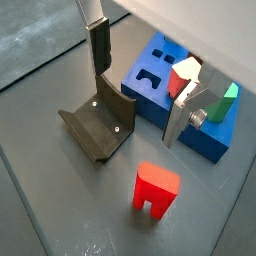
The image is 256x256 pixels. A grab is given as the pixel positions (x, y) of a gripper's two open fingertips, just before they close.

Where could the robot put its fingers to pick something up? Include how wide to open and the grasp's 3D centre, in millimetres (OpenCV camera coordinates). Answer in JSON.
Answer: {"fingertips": [[127, 174], [182, 202]], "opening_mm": 78, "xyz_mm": [40, 62, 214]}

